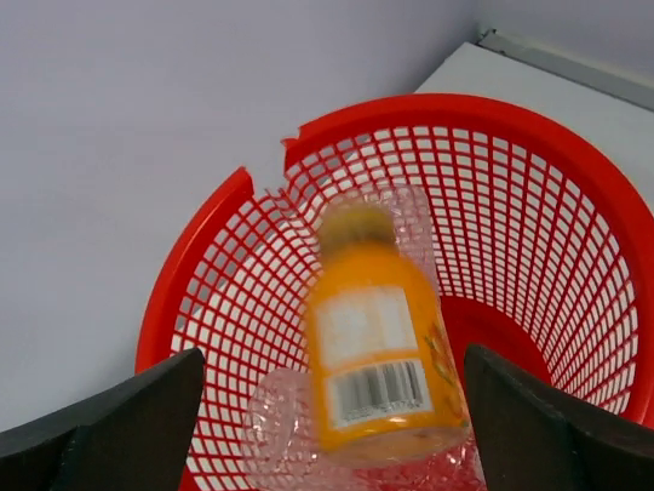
how much to nudge the hand left or right for the bin @ (638,243)
[A] 12.0 cm right [B] 12.0 cm left
A

Along the line the hand is pointing, how far ahead of the fingertips does the orange bottle @ (378,352) lie?
[A] 1.6 cm [B] 2.9 cm
B

Work out how far left or right the orange bottle @ (378,352) is from the claw.
1.7 cm right

How far is the bin @ (638,243) beyond where the jaws currently end, along the gripper axis?
[A] 5.5 cm [B] 2.8 cm
A

